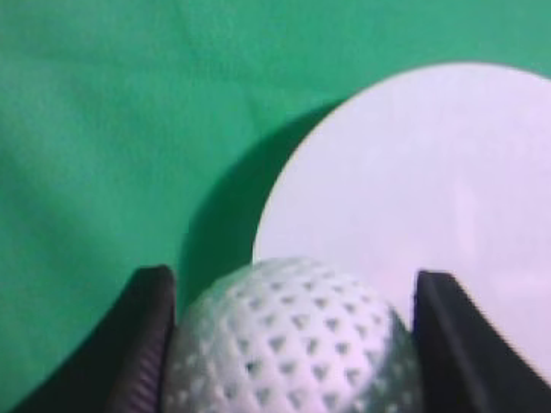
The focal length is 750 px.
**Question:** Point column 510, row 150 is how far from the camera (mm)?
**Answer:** 207

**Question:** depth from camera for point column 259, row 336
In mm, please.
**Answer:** 102

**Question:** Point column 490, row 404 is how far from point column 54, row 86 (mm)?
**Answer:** 183

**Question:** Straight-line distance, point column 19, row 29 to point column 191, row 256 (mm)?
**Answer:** 89

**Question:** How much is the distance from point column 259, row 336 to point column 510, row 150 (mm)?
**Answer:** 129

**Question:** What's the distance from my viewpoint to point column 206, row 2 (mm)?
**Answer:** 226

